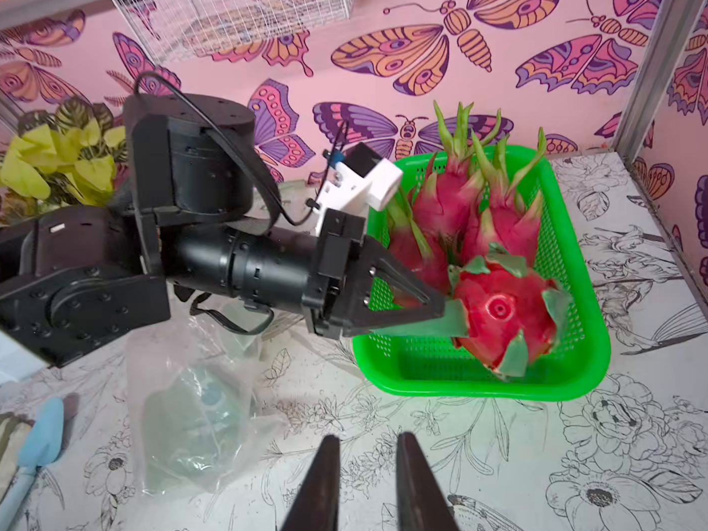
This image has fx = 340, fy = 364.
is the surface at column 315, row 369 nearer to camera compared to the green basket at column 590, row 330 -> no
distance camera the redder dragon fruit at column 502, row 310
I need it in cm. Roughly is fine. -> Depth: 26 centimeters.
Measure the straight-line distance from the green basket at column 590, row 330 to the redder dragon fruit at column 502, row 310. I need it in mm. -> 154 millimeters or so.
